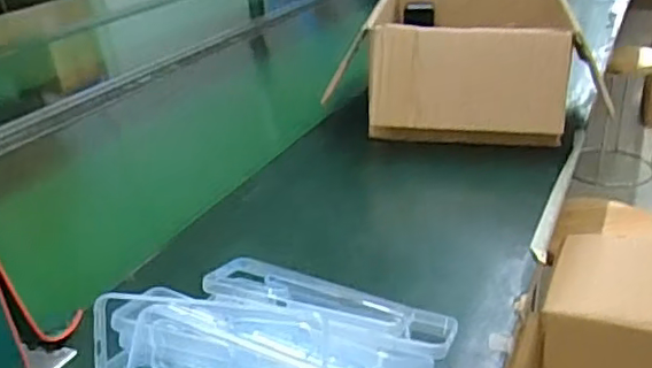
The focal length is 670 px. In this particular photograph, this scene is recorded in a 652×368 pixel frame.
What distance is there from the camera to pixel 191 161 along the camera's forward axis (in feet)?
4.430

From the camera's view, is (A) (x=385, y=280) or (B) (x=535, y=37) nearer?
(A) (x=385, y=280)

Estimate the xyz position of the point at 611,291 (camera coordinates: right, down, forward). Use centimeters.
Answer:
(33.3, 12.5, 75.5)

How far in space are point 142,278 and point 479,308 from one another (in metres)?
0.342

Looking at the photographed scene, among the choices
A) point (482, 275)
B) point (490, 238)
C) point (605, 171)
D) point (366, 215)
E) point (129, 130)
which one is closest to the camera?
point (482, 275)

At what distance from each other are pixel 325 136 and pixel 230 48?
0.619 m

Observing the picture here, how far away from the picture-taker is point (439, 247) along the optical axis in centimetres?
72.1

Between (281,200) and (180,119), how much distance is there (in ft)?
1.686

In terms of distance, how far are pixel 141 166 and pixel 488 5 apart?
2.265 feet

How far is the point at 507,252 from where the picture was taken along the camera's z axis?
2.269ft

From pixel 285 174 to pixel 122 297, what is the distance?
1.508ft

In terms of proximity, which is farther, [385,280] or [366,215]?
[366,215]

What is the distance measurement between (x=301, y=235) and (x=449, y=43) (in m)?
0.338

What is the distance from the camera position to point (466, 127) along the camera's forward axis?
0.897 metres

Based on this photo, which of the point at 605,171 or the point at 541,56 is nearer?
the point at 541,56

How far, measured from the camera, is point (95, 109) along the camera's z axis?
120.2cm

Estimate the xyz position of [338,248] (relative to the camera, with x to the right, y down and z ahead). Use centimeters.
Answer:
(1.4, 7.2, 73.4)

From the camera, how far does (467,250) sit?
0.707 metres

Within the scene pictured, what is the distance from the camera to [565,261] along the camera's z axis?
0.810 metres

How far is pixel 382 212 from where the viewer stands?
829 mm

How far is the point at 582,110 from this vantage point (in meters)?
1.088

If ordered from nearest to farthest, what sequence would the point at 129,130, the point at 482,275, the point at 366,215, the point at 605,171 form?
the point at 482,275 → the point at 366,215 → the point at 129,130 → the point at 605,171

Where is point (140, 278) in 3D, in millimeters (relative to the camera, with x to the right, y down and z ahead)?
(-190, 98, 691)
